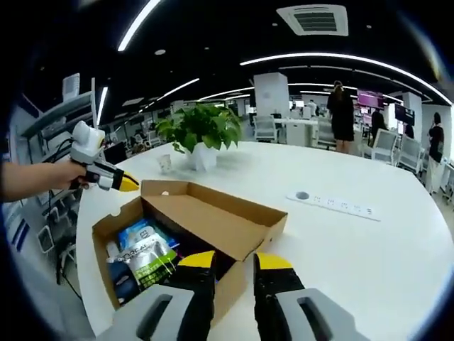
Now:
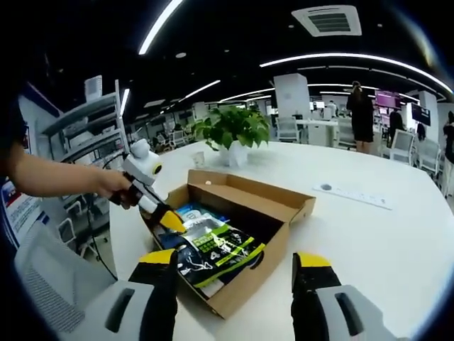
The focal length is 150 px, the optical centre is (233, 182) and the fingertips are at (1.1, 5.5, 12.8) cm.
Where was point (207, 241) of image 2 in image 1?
[149, 273]
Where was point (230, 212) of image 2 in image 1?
[181, 233]
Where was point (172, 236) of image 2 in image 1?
[116, 263]
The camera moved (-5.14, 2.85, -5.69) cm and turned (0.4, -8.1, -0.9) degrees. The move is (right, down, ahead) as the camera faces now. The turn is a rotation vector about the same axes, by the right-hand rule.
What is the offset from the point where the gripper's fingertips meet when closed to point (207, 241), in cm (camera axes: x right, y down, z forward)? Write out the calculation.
Match in image 1: (149, 273)
Lens distortion: too large to triangulate
Estimated depth ≈ 22.5 cm
Right of the camera ≈ -4.2 cm
Down from the camera ≈ 9.4 cm
Offset = (right, down, depth) - fingertips = (-4.2, 9.4, 22.5) - (1.1, 5.5, 12.8) = (-5.3, 3.9, 9.7) cm
Between the fingers? no
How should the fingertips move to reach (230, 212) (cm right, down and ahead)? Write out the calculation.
Match in image 1: (181, 233)
Lens distortion: too large to triangulate
Estimated depth ≈ 29.5 cm
Right of the camera = (x - centre x) * depth / focal length = (230 - 233) * 29.5 / 150 = -0.6 cm
Down from the camera = (y - centre y) * depth / focal length = (212 - 182) * 29.5 / 150 = 5.9 cm
Offset = (right, down, depth) - fingertips = (-0.6, 5.9, 29.5) - (1.1, 5.5, 12.8) = (-1.7, 0.4, 16.7) cm
Between the fingers? no
